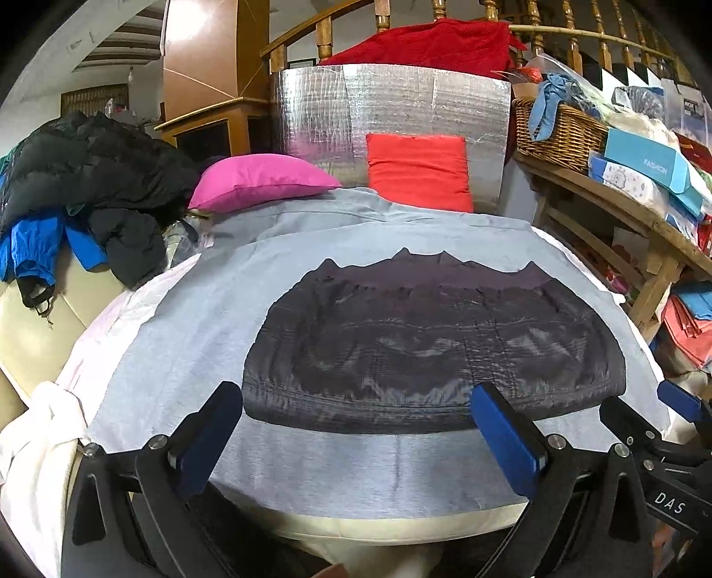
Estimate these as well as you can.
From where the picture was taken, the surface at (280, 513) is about 202 mm away.
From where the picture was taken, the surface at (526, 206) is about 1067 mm away.
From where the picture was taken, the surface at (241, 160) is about 601 mm away.
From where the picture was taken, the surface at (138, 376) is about 308 mm away.
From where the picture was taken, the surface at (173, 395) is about 286 mm away.
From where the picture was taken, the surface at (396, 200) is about 885 mm away.
